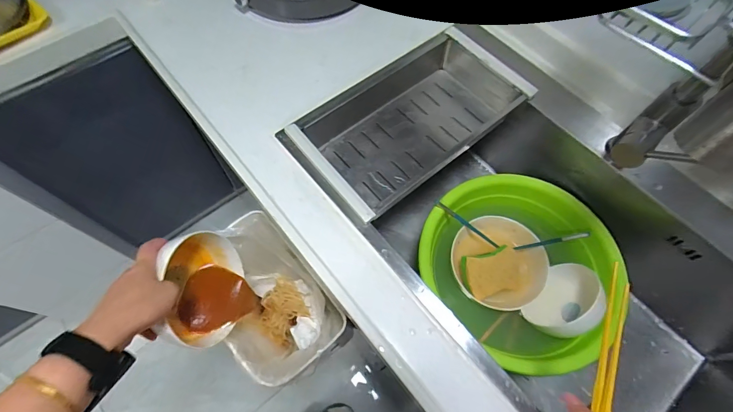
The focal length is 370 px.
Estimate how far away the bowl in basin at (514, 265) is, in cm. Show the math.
Opposite edges: (450, 263), (549, 263)
Actual span ≈ 17.0 cm
Span in pixels = 549 - 450 = 99 px
Distance = focal length · actual span / span in pixels = 370 · 17.0 / 99 = 63.5 cm
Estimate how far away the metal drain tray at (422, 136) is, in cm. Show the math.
Opposite edges: (316, 181), (489, 52)
Actual span ≈ 37.4 cm
Span in pixels = √((489 - 316)² + (181 - 52)²) = 216 px
Distance = focal length · actual span / span in pixels = 370 · 37.4 / 216 = 64.1 cm
